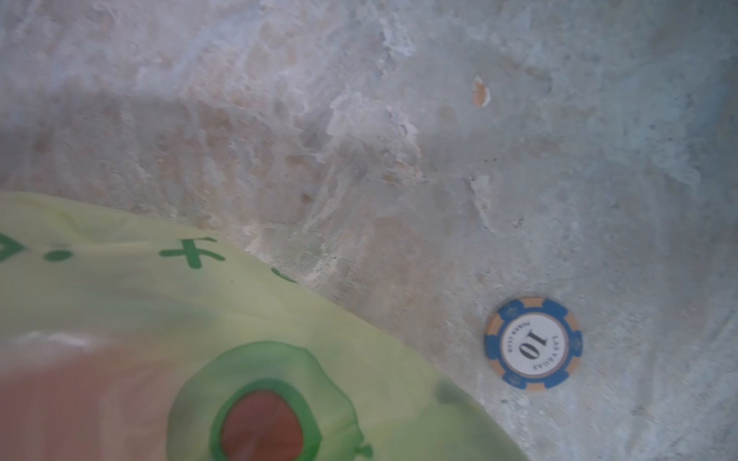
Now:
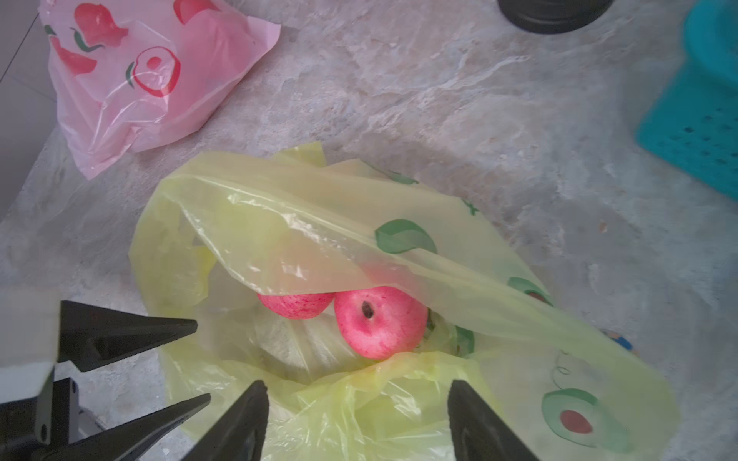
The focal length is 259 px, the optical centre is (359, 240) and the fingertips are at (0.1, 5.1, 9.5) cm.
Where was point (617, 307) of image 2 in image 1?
[533, 246]
